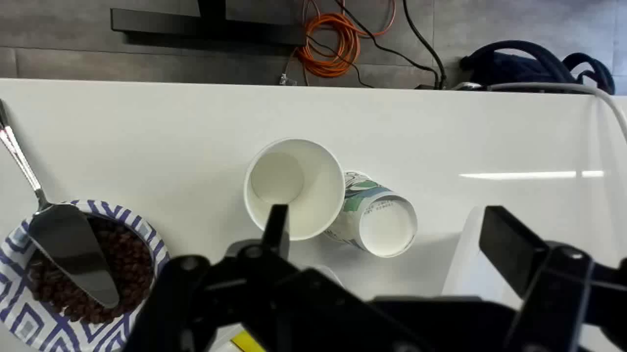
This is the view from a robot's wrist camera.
Which one is more in the foreground, the surface at 419,87 or the surface at 142,150?
Answer: surface at 142,150
Please compare the surface at 498,58 and the surface at 192,155 and say which is nearer to the camera.
Answer: surface at 192,155
Estimate depth: the surface at 179,38. I need it in cm. Digits only.
Answer: 117.2
